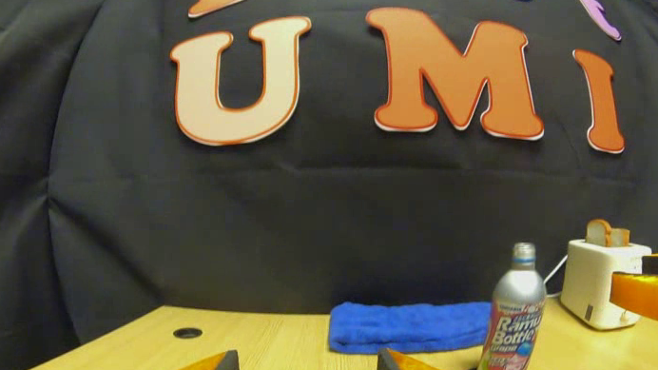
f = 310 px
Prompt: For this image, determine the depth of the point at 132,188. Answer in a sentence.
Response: The point at 132,188 appears at a camera distance of 0.572 metres.

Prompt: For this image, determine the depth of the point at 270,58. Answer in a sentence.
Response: The point at 270,58 appears at a camera distance of 0.593 metres.

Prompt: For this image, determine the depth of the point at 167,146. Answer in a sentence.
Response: The point at 167,146 appears at a camera distance of 0.588 metres.

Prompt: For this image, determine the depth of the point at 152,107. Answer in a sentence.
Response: The point at 152,107 appears at a camera distance of 0.591 metres.

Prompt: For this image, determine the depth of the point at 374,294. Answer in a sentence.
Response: The point at 374,294 appears at a camera distance of 0.576 metres.

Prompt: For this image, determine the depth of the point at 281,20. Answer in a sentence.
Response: The point at 281,20 appears at a camera distance of 0.593 metres.

